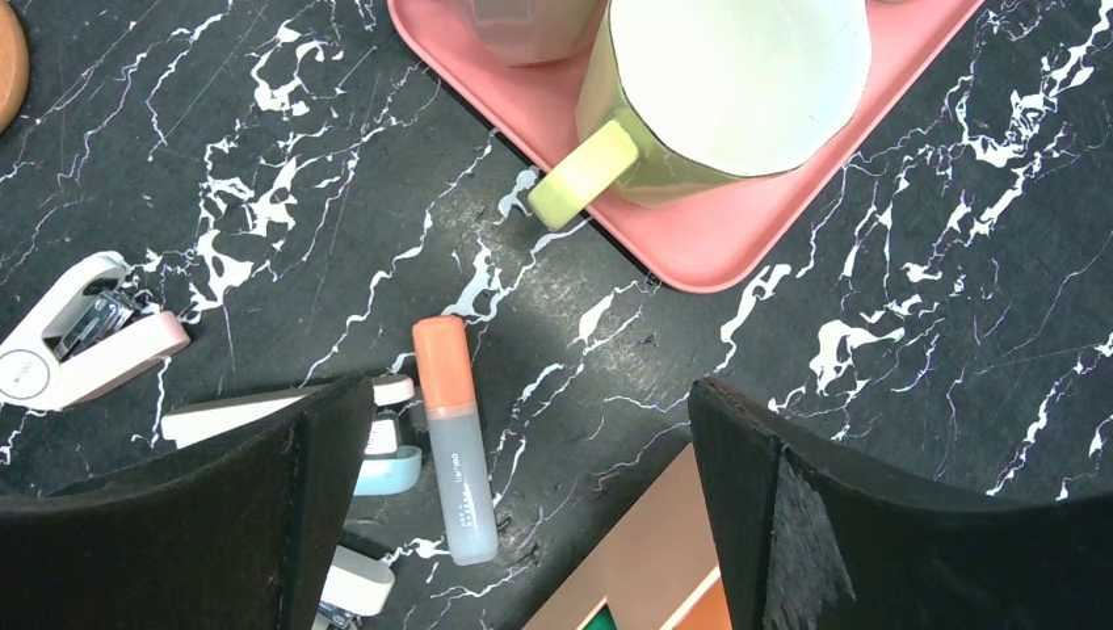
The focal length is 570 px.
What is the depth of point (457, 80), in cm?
26.2
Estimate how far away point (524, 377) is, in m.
0.280
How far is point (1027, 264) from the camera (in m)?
0.310
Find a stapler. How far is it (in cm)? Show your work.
Pixel: (83, 341)
Edges: (47, 293), (107, 390)
Size in the image = √((107 - 47)² + (390 - 293)²) = 114 px
Actual size ≈ 4.5 cm
Depth = focal length × actual size / size in the image = 570 × 4.5 / 114 = 22.5 cm
